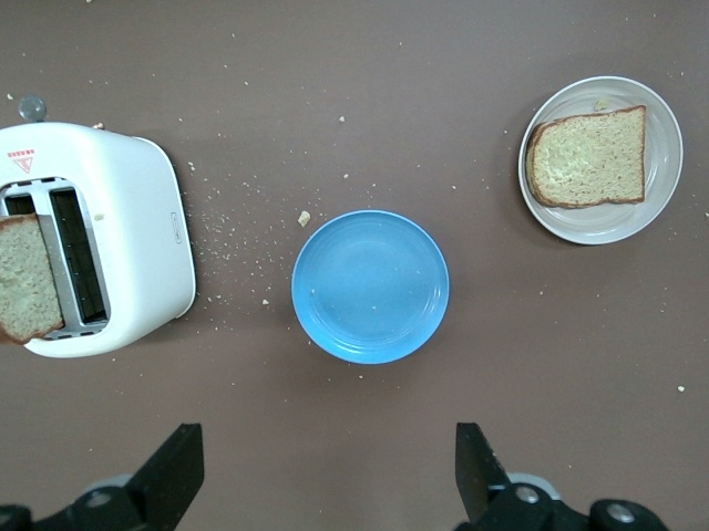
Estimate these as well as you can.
> Should a stitched panorama frame go on the left or right edge to reveal more space on the side of the gripper opposite the toaster?
right
> If the gripper's shell got scuffed by the toaster, which side, right or left in the camera's view, would the scuff least likely be on?
right
